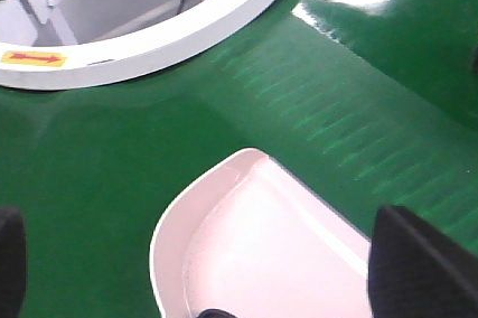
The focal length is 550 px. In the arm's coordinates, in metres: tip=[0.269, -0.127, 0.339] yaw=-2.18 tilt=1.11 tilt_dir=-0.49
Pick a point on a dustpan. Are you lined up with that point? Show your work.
Dustpan: at (273, 242)
Going straight down, the gripper lands: below the picture
Error right in the picture ≈ -0.006 m
Error up in the picture ≈ 0.155 m
Picture right, in the arm's axes = (cos(yaw), sin(yaw)) = (cos(-2.18), sin(-2.18)) = (-0.572, -0.820)
Picture up, in the arm's axes = (-sin(yaw), cos(yaw)) = (0.820, -0.572)
Move = error right * picture right + error up * picture up = -0.006 * (-0.572, -0.820) + 0.155 * (0.820, -0.572) = (0.131, -0.084) m
Goal = tip + move = (0.269, -0.127) + (0.131, -0.084) = (0.400, -0.211) m
Distance to move = sqrt(0.131^2 + (-0.084)^2) = 0.156 m
Lined up (within 0.02 m)? 0.156 >= 0.02, so no
